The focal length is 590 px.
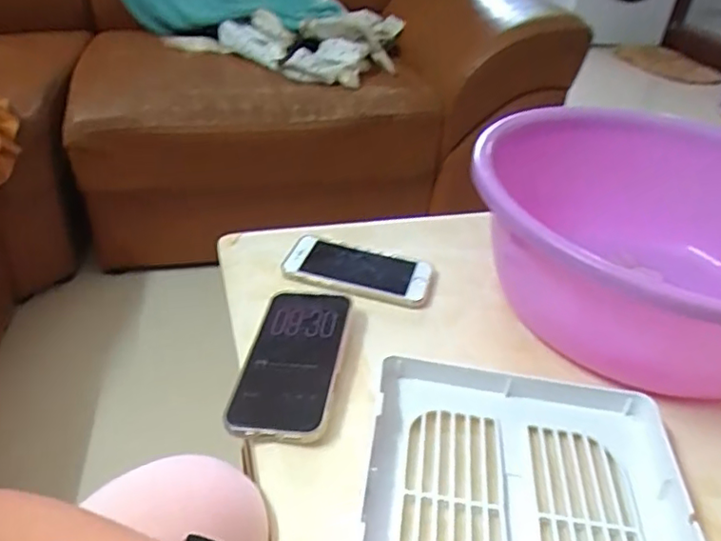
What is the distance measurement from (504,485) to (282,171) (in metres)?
0.881

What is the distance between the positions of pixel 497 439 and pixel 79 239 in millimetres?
1007

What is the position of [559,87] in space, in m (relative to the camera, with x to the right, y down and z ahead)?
(0.399, -0.367, 1.191)

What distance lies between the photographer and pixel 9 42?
1.188 metres

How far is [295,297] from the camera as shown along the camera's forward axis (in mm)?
512

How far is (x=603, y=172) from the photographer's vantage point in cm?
59.5

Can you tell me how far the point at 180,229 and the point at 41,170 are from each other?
282 millimetres

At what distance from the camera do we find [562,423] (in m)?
0.434

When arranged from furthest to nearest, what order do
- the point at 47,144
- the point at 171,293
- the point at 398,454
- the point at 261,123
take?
the point at 171,293, the point at 261,123, the point at 47,144, the point at 398,454

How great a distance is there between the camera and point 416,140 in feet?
3.951

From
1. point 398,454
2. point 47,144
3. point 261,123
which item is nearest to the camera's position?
point 398,454

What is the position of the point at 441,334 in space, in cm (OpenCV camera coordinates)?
(7.2, 5.7, 52.3)

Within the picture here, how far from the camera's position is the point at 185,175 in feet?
3.711

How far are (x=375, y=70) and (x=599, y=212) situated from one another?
2.465ft

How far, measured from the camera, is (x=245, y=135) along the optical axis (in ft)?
3.548

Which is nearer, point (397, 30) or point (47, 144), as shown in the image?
point (47, 144)

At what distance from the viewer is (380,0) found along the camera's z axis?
4.533 feet

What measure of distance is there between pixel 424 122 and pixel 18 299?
85.2 centimetres

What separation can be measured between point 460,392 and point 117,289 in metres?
1.003

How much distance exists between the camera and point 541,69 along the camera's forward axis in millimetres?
1141

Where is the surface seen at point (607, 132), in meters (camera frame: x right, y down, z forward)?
(0.234, -0.130, 0.564)

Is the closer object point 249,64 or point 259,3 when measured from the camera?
point 249,64

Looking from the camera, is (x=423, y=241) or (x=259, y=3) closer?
(x=423, y=241)
